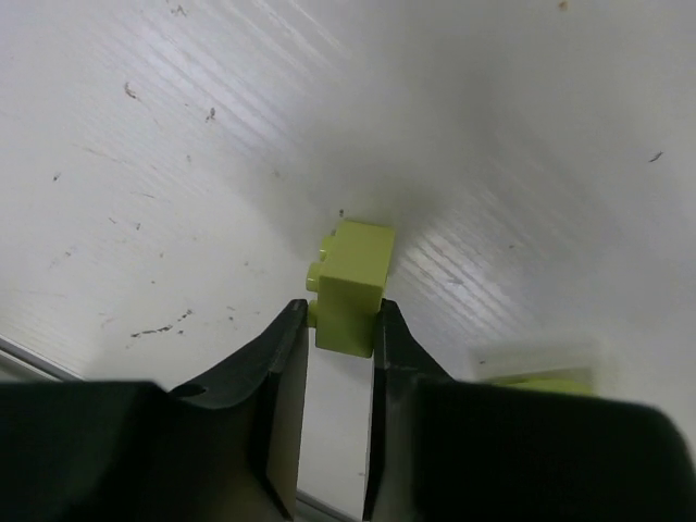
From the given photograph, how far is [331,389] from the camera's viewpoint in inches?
7.99

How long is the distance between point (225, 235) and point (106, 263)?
57 millimetres

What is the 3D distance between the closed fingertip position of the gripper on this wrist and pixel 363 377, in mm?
59

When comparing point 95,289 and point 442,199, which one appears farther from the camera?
point 95,289

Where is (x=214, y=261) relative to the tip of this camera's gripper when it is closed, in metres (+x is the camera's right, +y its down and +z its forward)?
(-0.046, -0.018, 0.017)

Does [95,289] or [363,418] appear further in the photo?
[363,418]

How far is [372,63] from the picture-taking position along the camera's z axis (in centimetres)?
11.8

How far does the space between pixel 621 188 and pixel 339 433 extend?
0.558ft

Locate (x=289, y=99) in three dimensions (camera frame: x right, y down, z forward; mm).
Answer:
(-17, -49, 127)

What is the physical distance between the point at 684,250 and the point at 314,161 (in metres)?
0.124

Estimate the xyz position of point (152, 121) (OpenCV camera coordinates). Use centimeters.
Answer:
(-6.3, -4.6, 13.6)

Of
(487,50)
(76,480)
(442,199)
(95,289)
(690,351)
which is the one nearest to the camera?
(76,480)

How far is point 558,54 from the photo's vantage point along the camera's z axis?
11.1 cm

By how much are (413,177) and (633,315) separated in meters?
0.098

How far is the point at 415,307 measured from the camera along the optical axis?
167mm

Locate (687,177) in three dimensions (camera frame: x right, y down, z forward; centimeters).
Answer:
(10.1, -2.6, 12.5)

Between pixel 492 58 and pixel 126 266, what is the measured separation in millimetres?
154

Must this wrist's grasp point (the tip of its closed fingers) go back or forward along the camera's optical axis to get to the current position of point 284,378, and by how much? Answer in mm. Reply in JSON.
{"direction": "back", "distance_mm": 46}

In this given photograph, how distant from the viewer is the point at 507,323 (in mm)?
166

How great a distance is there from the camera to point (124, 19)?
4.72 inches

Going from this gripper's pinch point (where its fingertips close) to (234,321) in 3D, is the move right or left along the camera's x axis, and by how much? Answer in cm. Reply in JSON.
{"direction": "left", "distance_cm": 4.3}

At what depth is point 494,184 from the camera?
134 mm

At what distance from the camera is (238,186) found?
0.480ft

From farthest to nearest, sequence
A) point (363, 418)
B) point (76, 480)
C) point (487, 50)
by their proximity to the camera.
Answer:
point (363, 418)
point (487, 50)
point (76, 480)

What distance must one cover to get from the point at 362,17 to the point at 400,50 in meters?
0.013

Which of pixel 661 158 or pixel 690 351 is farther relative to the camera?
pixel 690 351

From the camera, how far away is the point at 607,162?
0.412ft
